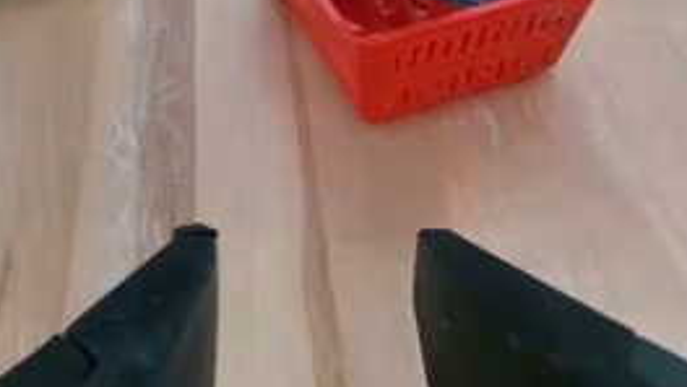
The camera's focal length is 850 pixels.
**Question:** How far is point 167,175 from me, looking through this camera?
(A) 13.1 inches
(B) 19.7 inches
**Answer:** A

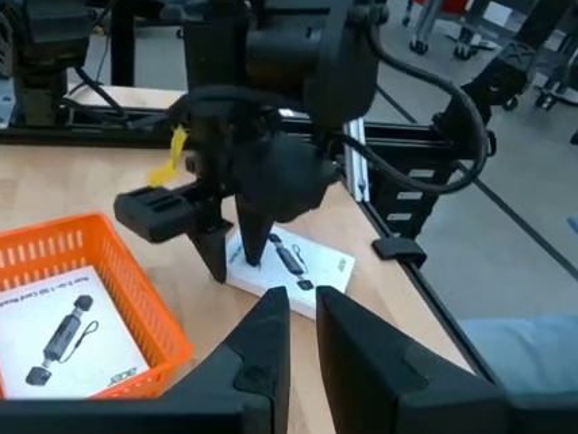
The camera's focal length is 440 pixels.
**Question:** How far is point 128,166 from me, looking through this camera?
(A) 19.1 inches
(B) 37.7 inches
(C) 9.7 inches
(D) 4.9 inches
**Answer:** A

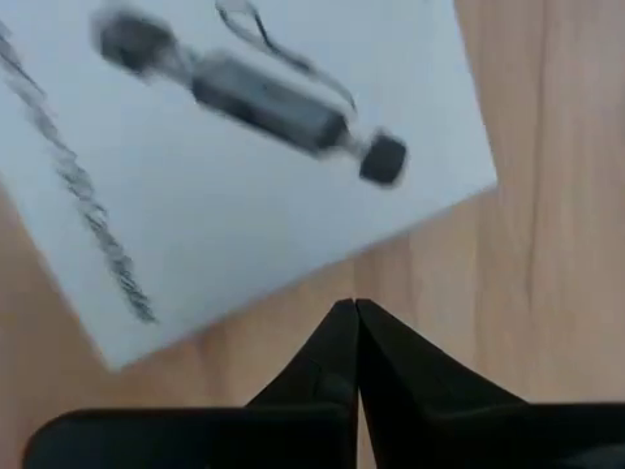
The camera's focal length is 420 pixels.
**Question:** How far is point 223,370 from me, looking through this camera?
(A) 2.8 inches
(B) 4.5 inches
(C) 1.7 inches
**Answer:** B

